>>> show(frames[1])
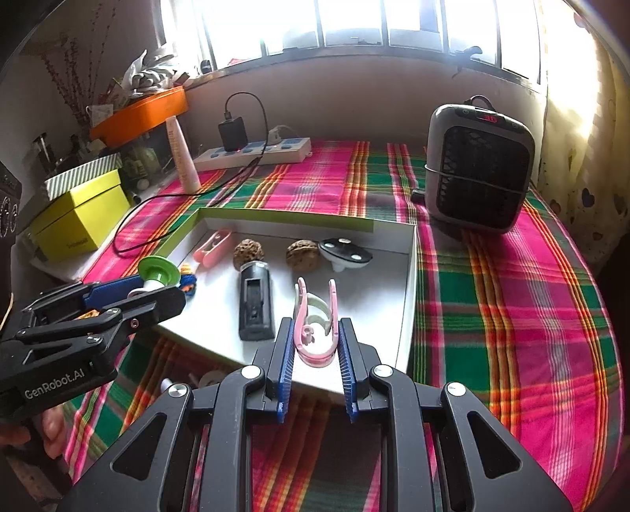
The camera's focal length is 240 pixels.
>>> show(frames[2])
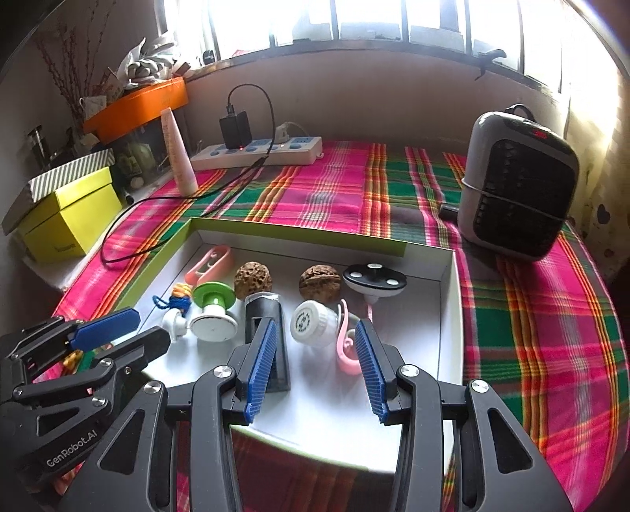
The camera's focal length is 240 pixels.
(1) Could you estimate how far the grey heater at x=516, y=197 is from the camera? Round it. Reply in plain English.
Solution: That's 14 cm.
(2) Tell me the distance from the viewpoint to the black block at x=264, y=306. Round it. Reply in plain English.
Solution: Roughly 15 cm from the viewpoint.
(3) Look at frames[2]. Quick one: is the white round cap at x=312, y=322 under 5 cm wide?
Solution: Yes.
